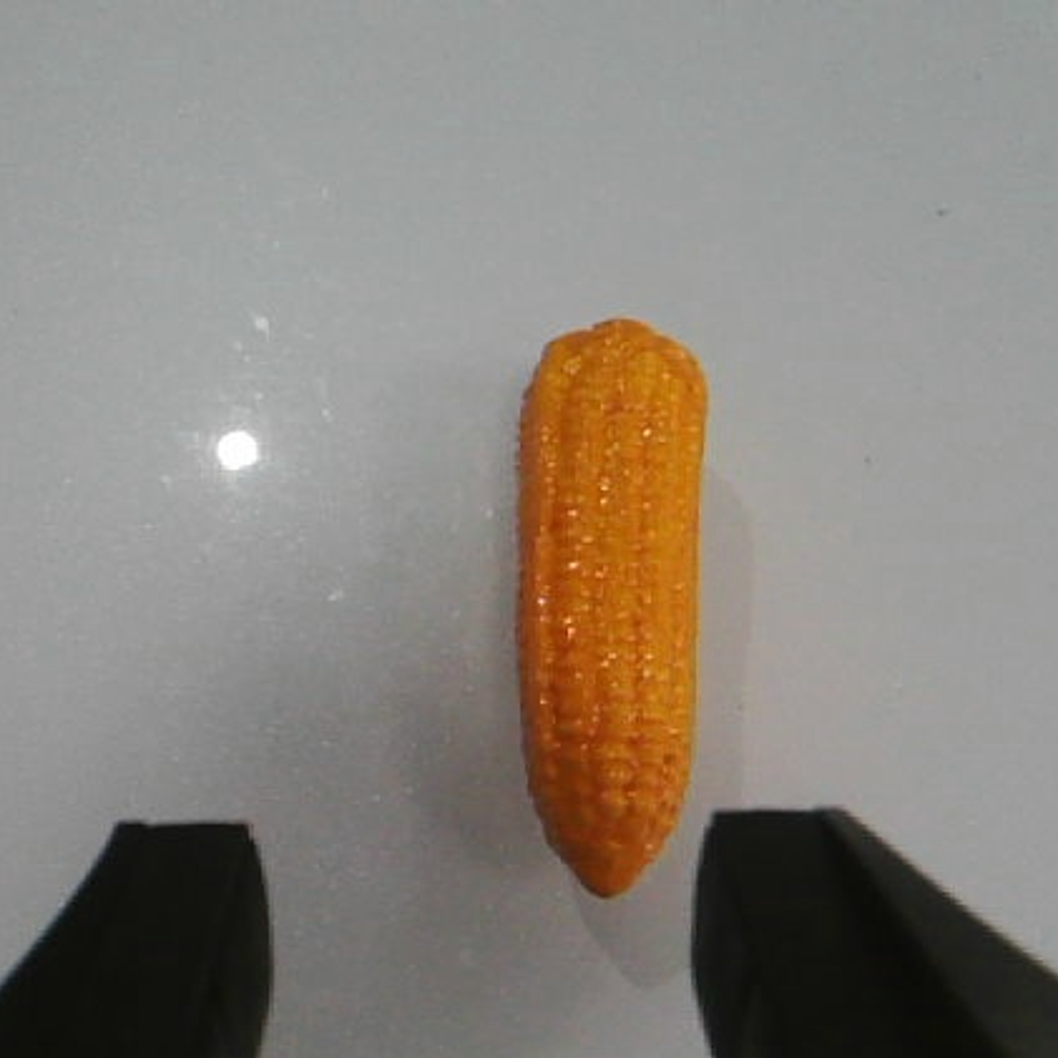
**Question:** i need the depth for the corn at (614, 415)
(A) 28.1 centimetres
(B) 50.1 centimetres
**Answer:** (A) 28.1 centimetres

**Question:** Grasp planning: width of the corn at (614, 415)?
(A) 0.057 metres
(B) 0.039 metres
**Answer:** (B) 0.039 metres

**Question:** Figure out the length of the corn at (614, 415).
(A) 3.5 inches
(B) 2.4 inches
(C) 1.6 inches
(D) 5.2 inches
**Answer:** (D) 5.2 inches

